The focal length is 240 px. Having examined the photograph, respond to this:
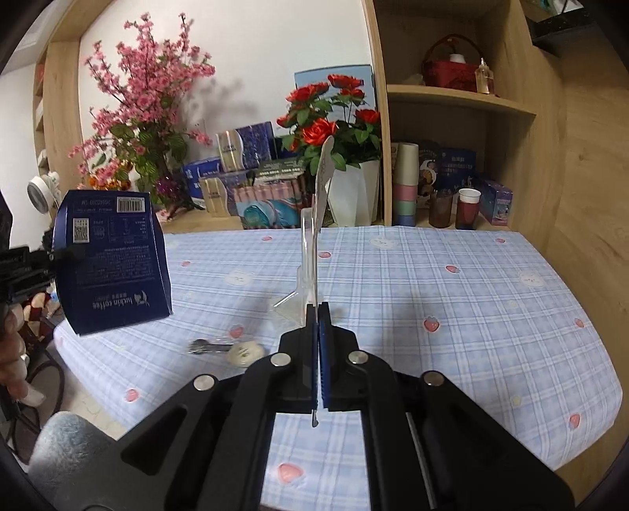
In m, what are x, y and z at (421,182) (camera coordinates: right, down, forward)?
(0.344, -0.224, 0.709)

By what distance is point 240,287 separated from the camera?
45.5cm

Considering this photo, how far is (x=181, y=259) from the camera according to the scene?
1.917 feet

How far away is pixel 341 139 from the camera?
522 mm

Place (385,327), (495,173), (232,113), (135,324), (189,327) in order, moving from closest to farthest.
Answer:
1. (135,324)
2. (385,327)
3. (189,327)
4. (495,173)
5. (232,113)

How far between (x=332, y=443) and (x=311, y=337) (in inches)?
7.70

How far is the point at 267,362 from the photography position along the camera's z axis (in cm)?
7.7

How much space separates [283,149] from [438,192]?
0.550 meters

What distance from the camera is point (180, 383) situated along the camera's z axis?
0.266m

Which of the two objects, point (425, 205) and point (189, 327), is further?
point (425, 205)

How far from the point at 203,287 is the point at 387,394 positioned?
0.479 metres

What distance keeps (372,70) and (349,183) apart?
448 mm

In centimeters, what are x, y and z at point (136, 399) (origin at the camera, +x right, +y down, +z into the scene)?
(-26.1, 21.6, 22.9)

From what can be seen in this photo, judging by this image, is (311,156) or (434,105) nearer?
(311,156)

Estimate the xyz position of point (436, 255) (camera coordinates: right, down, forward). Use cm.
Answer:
(25.9, 0.7, 47.1)

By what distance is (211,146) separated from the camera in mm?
994

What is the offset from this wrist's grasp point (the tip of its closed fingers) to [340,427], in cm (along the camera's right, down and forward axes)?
(2.6, 15.4, 8.2)

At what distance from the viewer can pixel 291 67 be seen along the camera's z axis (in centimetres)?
74.0

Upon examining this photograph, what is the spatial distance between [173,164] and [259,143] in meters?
0.596

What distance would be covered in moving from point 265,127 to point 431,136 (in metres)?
0.595

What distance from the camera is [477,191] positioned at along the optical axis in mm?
550

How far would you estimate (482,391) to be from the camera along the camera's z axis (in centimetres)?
20.6

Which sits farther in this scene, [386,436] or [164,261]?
[164,261]

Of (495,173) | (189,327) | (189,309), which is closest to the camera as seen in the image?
(189,327)

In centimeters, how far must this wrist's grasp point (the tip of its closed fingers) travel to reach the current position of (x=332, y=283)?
31.0

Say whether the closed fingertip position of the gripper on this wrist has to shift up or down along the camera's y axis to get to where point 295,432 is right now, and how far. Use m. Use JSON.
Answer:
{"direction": "down", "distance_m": 0.161}

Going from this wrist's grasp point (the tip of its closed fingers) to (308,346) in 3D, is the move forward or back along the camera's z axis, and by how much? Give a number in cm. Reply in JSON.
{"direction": "back", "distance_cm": 4.1}
